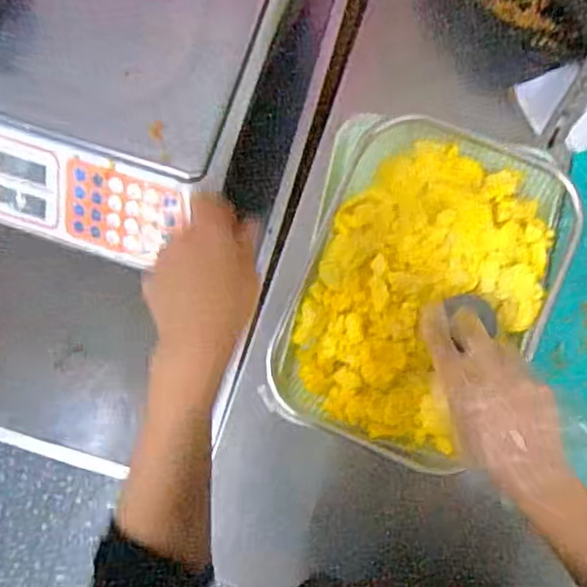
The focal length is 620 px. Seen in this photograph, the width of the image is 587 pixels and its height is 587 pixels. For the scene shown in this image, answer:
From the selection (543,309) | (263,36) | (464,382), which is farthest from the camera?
(263,36)

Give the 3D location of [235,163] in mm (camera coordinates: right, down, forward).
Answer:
(-50, -119, 589)

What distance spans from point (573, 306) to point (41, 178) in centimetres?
51.7

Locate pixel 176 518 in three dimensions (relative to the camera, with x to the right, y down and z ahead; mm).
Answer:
(-70, 139, 381)

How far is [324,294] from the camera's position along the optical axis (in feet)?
1.869

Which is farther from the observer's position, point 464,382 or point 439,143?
point 439,143

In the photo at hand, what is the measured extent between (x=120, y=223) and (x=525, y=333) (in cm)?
39.1

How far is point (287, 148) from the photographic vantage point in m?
0.646

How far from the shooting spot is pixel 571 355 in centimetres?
55.4

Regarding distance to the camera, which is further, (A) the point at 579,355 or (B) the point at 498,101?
(B) the point at 498,101

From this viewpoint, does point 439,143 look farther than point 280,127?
No

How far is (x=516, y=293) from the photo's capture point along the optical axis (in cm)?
53.5

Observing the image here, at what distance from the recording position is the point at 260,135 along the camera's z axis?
0.615 meters

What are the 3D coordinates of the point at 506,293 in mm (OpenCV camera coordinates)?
(192, 0, 539)

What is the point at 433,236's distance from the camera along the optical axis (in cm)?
56.3

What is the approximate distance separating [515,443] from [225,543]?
0.302 metres

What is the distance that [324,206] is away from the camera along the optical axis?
23.48 inches

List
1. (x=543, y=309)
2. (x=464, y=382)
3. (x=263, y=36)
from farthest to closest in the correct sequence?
(x=263, y=36) > (x=543, y=309) > (x=464, y=382)

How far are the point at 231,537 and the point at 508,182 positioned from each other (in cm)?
42.3

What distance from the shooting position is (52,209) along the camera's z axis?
63.1 cm

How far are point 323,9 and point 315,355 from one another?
364mm

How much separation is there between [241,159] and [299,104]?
0.345 feet

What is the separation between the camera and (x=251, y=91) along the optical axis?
0.595 metres
